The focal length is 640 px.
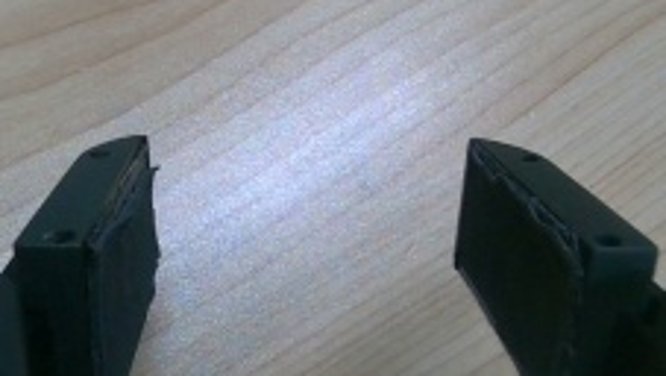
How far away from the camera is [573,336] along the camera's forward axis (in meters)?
0.08

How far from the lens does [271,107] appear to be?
145mm

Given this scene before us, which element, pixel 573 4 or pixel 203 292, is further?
pixel 573 4

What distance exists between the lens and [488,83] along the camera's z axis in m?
0.16

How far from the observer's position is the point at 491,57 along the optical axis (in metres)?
0.17

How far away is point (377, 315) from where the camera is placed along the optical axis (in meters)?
0.13

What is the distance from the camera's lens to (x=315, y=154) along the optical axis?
14.3cm

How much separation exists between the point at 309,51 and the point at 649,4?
0.10 m

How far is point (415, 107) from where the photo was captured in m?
0.15

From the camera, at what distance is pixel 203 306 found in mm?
123

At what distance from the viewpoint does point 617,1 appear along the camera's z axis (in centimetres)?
18.9

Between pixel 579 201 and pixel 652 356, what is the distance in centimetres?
2.2

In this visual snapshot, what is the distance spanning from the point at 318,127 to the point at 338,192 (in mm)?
16

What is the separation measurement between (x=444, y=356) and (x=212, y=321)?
0.156ft

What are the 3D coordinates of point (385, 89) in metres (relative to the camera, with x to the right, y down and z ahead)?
(0.012, -0.023, 0.155)

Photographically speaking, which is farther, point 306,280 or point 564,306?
point 306,280

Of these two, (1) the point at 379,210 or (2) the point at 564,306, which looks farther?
(1) the point at 379,210

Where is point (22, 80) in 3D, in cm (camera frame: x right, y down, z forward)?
(-6.7, -2.3, 13.1)

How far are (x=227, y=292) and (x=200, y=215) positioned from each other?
1.7cm

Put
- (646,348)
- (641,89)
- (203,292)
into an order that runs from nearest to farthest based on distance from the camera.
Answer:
(646,348)
(203,292)
(641,89)

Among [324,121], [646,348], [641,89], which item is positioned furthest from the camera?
[641,89]

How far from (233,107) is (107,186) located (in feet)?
0.20

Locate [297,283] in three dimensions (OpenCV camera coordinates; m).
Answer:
(-0.007, 0.019, 0.130)
